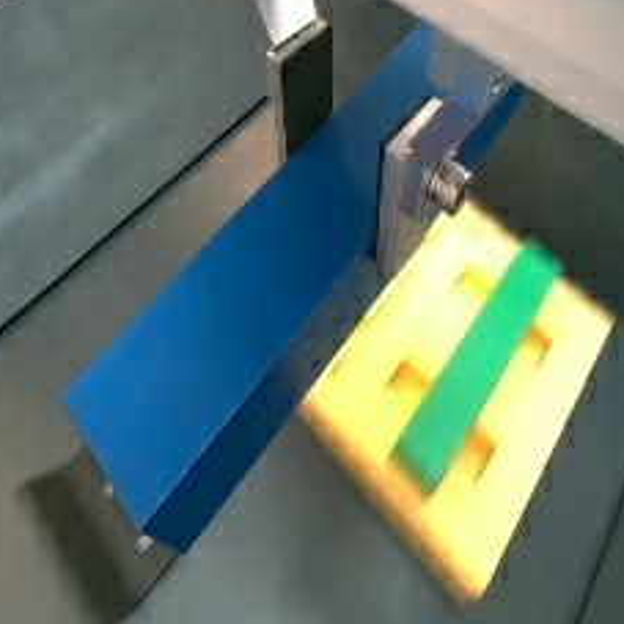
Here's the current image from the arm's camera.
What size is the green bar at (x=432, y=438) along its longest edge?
Around 20.0 centimeters.

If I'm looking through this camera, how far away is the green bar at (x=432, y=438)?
Around 32.4 centimeters.

